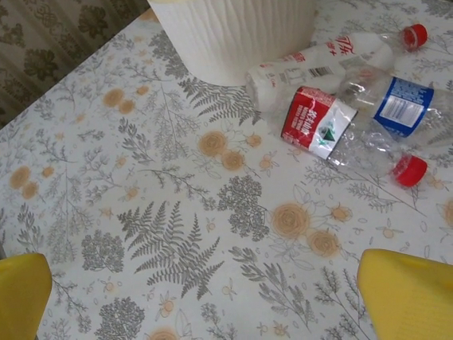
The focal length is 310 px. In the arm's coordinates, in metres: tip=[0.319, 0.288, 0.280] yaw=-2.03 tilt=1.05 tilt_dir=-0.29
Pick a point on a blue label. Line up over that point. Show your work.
Blue label: at (404, 107)
Spot straight below the gripper: (277, 325)
Offset right in the image ≈ 0.163 m
Offset up in the image ≈ 0.189 m
Image right, in the arm's axes = (cos(yaw), sin(yaw)) = (cos(-2.03), sin(-2.03)) = (-0.443, -0.896)
Image up, in the arm's axes = (-sin(yaw), cos(yaw)) = (0.896, -0.443)
Move = offset right × image right + offset up × image up = 0.163 × (-0.443, -0.896) + 0.189 × (0.896, -0.443) = (0.097, -0.230) m
Target = tip + move = (0.319, 0.288) + (0.097, -0.230) = (0.416, 0.058) m
Distance to move = √(0.097² + (-0.230)²) = 0.250 m
Lined up to begin with (within 0.02 m)? 0.250 ≥ 0.02, so no
